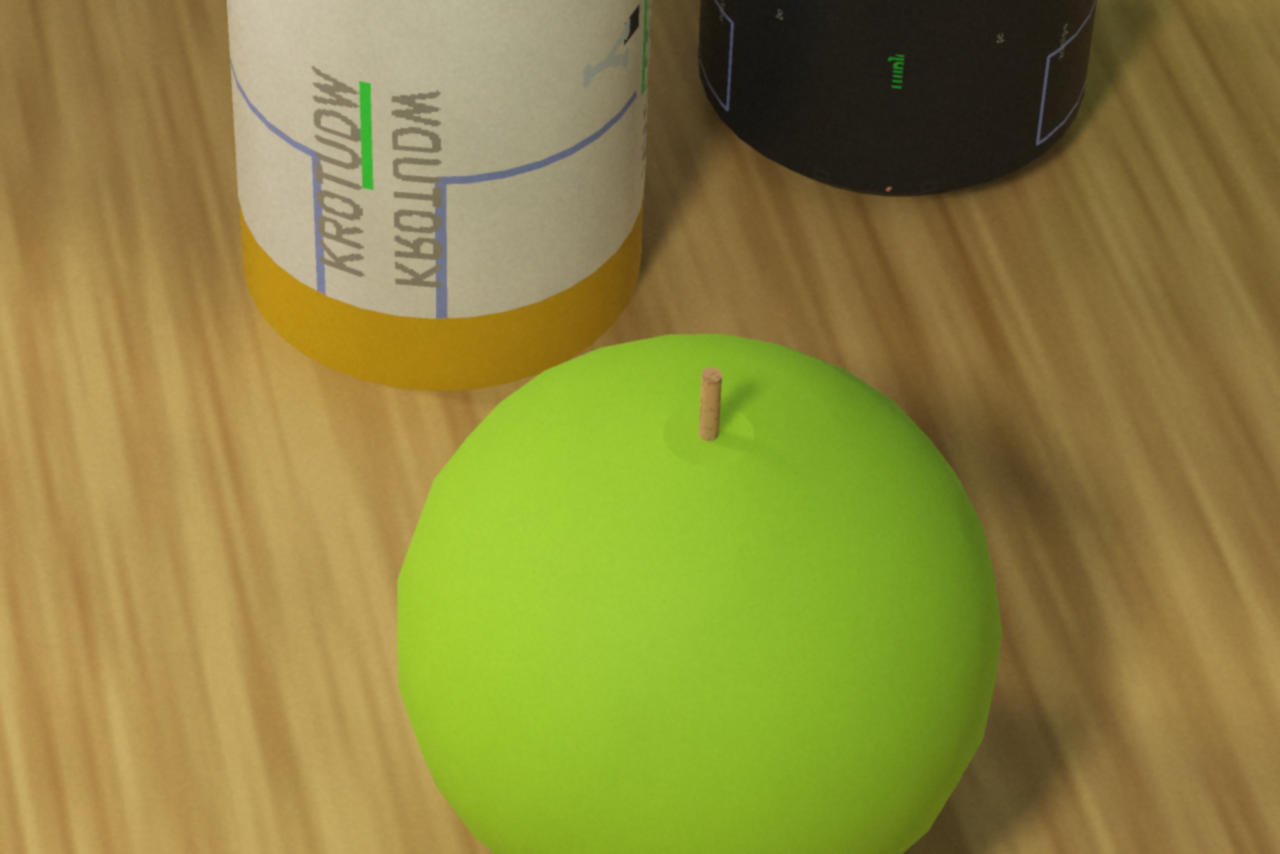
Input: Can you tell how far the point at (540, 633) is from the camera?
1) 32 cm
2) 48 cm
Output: 2
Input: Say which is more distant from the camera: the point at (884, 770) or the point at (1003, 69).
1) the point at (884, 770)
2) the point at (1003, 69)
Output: 2
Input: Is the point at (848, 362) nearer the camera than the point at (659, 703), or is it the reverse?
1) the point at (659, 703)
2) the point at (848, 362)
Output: 1
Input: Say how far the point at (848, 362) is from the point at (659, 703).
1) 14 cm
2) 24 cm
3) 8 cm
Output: 1
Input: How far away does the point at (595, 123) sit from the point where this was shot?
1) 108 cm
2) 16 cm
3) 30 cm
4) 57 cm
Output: 4
